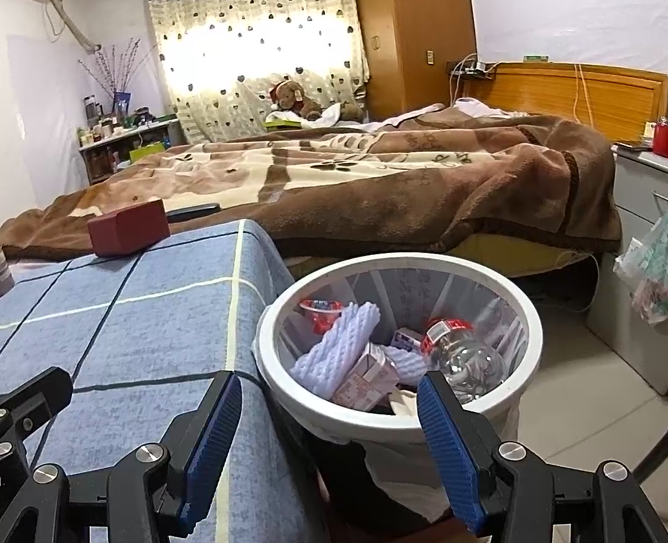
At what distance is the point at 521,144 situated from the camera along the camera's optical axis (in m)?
0.89

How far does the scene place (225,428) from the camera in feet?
0.32

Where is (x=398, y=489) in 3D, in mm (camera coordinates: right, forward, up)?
(46, 229, -153)

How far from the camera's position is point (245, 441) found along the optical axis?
21.6cm

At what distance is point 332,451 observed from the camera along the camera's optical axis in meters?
0.23

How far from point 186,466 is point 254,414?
18.4 centimetres

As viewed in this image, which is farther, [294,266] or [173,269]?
[294,266]

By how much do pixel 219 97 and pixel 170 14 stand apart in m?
0.80

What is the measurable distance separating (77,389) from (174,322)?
0.384 feet

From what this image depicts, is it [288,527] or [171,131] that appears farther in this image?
[171,131]

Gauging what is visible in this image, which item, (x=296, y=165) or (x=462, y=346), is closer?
(x=462, y=346)

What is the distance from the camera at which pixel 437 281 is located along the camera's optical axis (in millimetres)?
394

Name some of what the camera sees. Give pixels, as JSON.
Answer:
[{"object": "clear bottle", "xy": [461, 355]}]

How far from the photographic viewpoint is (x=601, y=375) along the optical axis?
0.79m

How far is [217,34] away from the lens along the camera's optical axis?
2.25m

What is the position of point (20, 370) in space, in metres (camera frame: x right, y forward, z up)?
(-0.332, 0.282, -0.100)

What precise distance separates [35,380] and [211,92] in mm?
2793

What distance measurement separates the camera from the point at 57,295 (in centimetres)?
42.8
